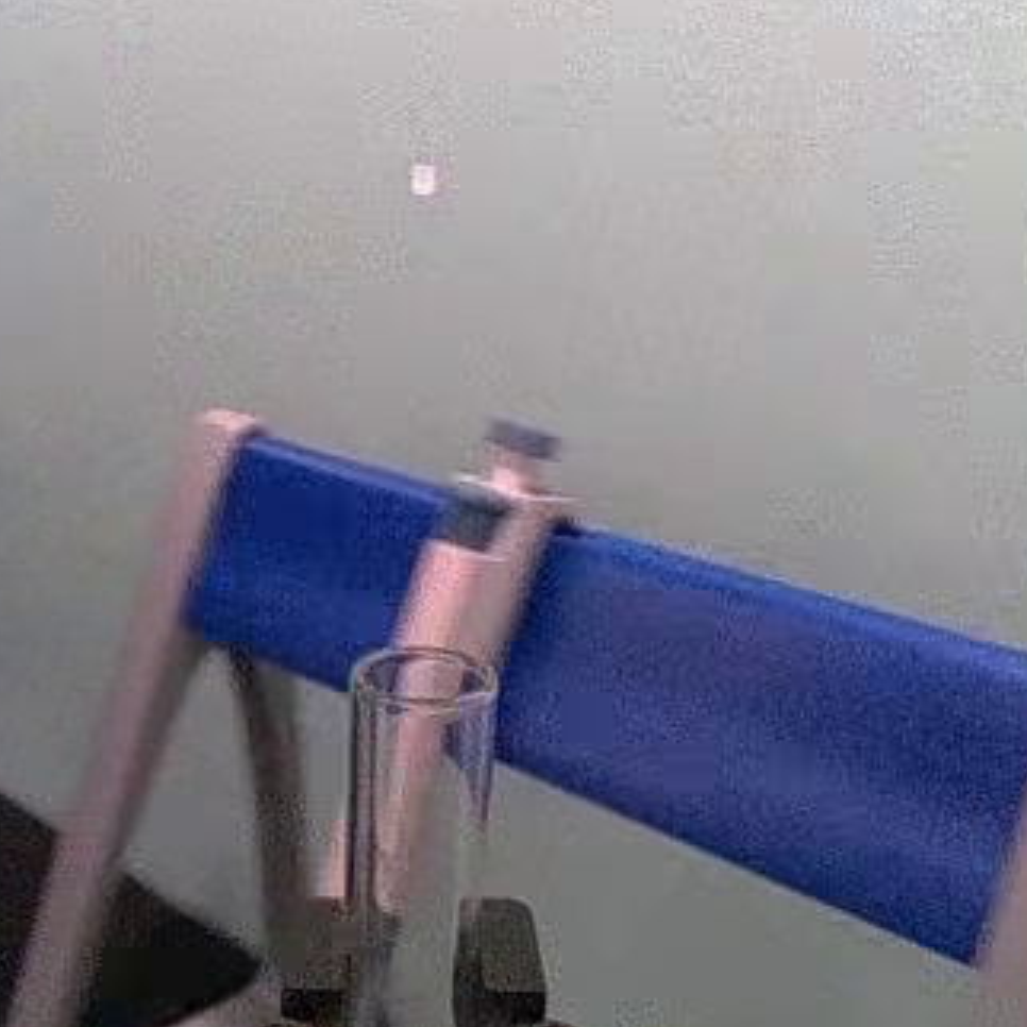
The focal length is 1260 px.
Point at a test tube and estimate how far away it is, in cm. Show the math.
Location: (416, 872)
Edge pixels: (348, 917), (469, 920)
Size in pixels = sqrt((469 - 348)**2 + (920 - 917)**2) = 121 px
Physical size ~ 1.4 cm
Depth = focal length * physical size / size in pixels = 1260 * 1.4 / 121 = 14.6 cm
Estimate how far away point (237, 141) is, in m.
0.549
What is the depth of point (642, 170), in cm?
42.9
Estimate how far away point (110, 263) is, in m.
0.612
